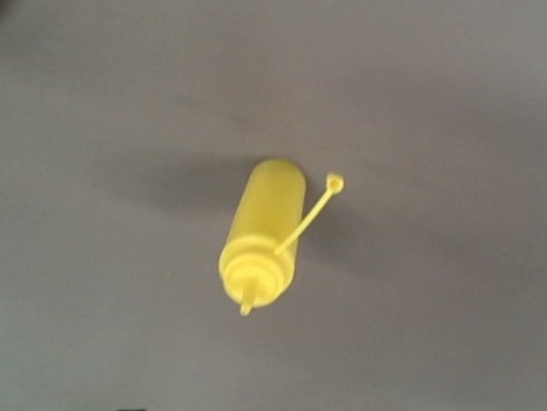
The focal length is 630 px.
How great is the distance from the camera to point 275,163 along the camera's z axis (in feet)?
1.654

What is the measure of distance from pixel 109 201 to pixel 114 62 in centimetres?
11.9

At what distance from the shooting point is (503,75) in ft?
1.532

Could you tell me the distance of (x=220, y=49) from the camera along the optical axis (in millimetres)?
484

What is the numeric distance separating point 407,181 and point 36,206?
31.2cm

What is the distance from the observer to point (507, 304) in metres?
0.557

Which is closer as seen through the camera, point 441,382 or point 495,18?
point 495,18

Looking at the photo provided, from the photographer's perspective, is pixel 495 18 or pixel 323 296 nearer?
pixel 495 18

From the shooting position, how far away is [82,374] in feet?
2.104

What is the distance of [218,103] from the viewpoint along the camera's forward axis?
503 millimetres

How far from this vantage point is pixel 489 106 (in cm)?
47.9

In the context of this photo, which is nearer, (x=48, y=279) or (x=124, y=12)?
(x=124, y=12)

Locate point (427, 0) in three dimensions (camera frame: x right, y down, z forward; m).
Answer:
(0.113, -0.150, 0.450)

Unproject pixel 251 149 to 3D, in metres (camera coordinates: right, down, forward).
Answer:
(-0.016, -0.045, 0.517)

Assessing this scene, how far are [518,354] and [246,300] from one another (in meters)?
0.335

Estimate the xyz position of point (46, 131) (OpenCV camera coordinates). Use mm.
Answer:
(-177, -59, 529)

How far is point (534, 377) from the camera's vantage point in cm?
59.3

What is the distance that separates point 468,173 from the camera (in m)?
0.505

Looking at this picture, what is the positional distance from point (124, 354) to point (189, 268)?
12.1cm

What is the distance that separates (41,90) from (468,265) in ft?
1.238

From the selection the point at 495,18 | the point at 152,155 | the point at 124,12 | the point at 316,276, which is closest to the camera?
the point at 495,18

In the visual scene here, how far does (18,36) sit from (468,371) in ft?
1.587

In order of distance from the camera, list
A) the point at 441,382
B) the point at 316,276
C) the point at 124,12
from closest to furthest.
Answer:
1. the point at 124,12
2. the point at 316,276
3. the point at 441,382
